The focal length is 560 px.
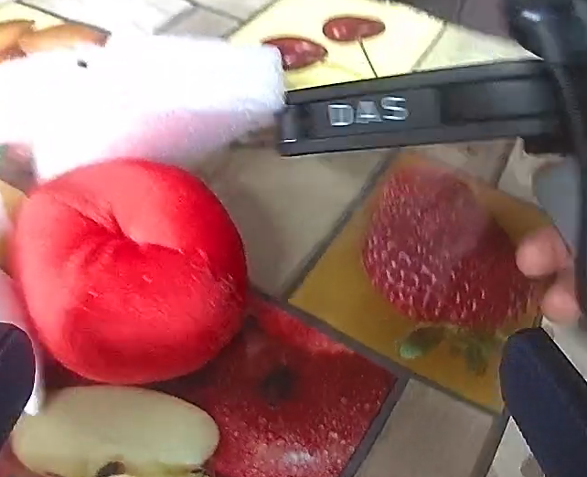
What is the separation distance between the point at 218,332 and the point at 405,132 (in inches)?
2.79

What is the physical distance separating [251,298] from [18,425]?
8.7 cm

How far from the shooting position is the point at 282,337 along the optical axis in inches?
7.12

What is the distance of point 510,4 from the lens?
0.123 meters

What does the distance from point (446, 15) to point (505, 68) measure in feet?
1.695

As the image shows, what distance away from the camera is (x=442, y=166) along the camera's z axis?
246mm

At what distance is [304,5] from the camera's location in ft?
1.113

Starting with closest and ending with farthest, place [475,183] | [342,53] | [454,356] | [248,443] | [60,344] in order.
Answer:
[60,344]
[248,443]
[454,356]
[475,183]
[342,53]

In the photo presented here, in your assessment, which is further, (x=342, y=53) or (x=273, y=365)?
(x=342, y=53)

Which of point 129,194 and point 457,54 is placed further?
point 457,54

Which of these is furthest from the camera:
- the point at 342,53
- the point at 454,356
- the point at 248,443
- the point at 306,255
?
the point at 342,53

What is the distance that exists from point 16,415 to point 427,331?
0.437 feet

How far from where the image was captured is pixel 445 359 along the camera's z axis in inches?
7.10

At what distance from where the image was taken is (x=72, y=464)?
0.143 metres

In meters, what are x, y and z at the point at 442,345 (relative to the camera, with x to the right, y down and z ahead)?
(0.050, 0.037, 0.184)

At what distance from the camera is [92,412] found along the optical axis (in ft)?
0.509

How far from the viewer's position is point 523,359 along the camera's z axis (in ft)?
0.334

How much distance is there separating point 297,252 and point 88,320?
9.2 cm

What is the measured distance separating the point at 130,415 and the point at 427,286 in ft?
0.363

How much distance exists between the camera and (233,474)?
14.9 centimetres

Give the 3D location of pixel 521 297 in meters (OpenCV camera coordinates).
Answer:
(0.086, 0.023, 0.200)

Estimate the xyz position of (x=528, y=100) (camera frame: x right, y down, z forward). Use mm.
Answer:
(56, -32, 122)

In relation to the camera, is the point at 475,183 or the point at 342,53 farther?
the point at 342,53
